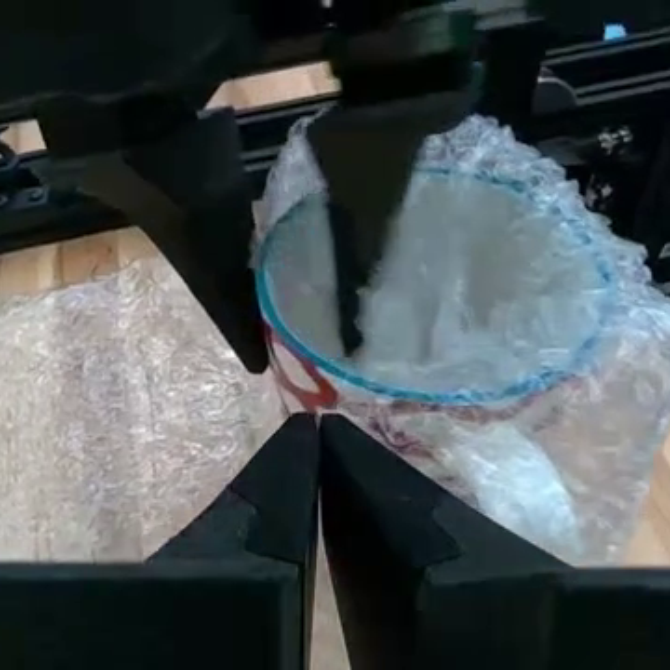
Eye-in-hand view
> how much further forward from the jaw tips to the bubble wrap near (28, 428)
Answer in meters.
0.136m
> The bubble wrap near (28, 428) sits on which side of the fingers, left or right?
left
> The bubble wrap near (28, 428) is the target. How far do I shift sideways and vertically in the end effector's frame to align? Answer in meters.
0.114m to the left / 0.070m down
